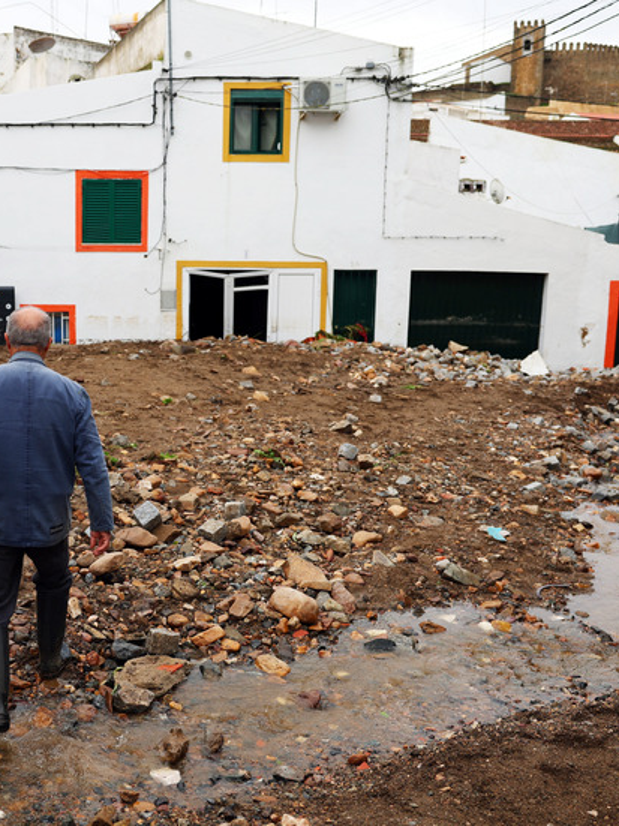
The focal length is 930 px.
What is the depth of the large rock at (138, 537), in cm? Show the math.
Endpoints: (115, 532), (158, 542)
Physical size: about 29.5 cm
Size in pixels = sqrt((158 - 115)^2 + (542 - 532)^2) = 44 px
Depth = focal length * physical size / size in pixels = 930 * 29.5 / 44 = 623.5 cm
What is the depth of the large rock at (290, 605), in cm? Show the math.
Endpoints: (270, 595), (318, 613)
Physical size: about 29.6 cm
Size in pixels = sqrt((318 - 270)^2 + (613 - 595)^2) = 51 px
Depth = focal length * physical size / size in pixels = 930 * 29.6 / 51 = 539.8 cm
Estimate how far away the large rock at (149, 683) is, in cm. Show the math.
Endpoints: (115, 711), (179, 659)
Physical size: about 40.5 cm
Size in pixels = sqrt((179 - 115)^2 + (711 - 659)^2) = 82 px
Depth = focal length * physical size / size in pixels = 930 * 40.5 / 82 = 459.3 cm
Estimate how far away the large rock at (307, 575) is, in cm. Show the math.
Endpoints: (284, 563), (330, 589)
Physical size: about 33.0 cm
Size in pixels = sqrt((330 - 284)^2 + (589 - 563)^2) = 53 px
Depth = focal length * physical size / size in pixels = 930 * 33.0 / 53 = 579.1 cm
